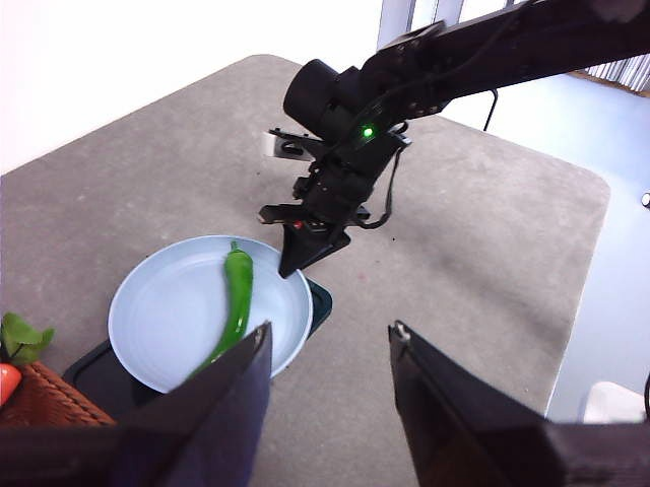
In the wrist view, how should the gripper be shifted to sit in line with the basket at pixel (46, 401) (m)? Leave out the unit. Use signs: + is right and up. [-0.247, -0.196]
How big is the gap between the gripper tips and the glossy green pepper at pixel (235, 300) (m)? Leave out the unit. 0.396
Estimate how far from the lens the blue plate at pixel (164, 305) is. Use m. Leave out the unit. 0.513
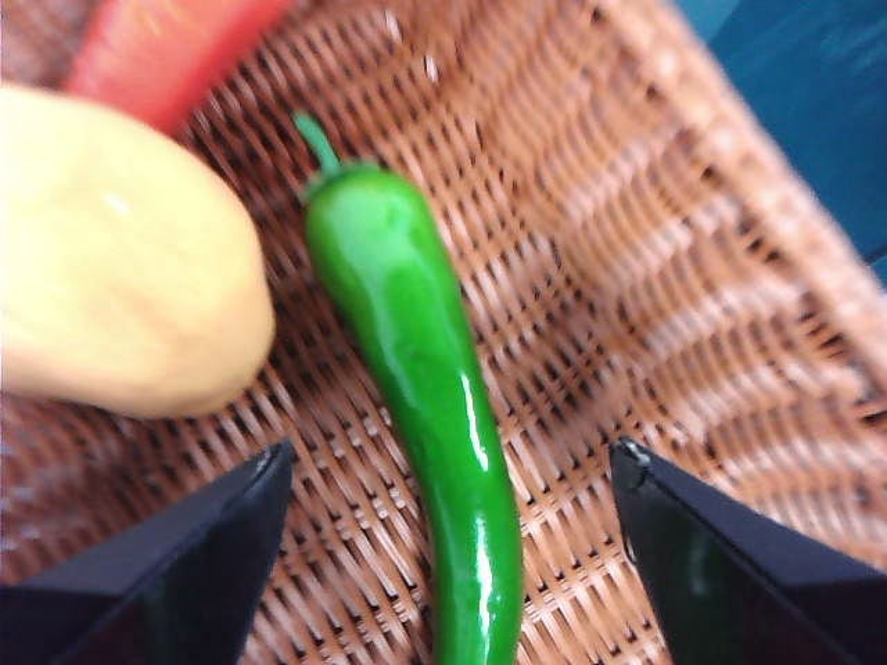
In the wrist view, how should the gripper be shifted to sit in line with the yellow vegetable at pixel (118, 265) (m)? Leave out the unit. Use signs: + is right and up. [-0.066, 0.040]
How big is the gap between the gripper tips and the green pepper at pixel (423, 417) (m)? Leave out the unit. 0.021
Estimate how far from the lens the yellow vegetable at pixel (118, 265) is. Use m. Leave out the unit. 0.125
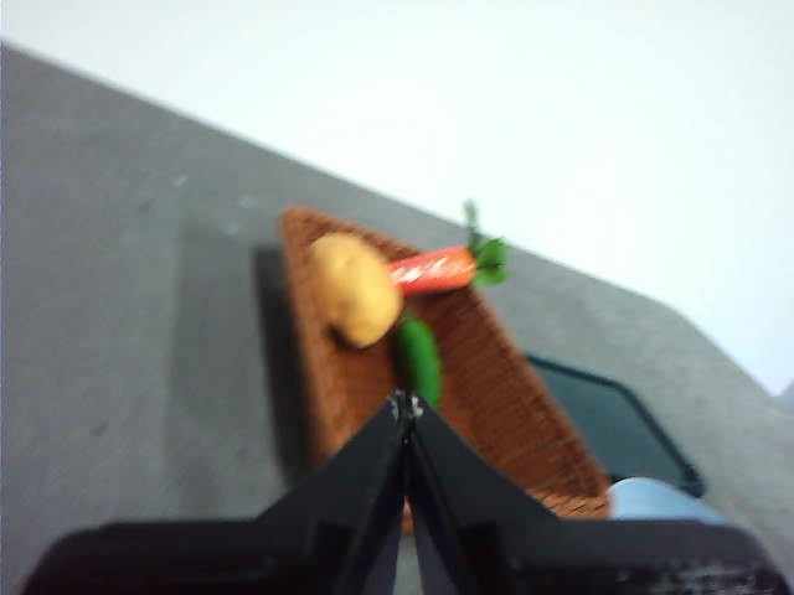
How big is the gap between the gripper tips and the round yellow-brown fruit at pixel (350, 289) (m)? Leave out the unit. 0.279
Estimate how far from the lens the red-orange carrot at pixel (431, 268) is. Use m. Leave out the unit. 0.500
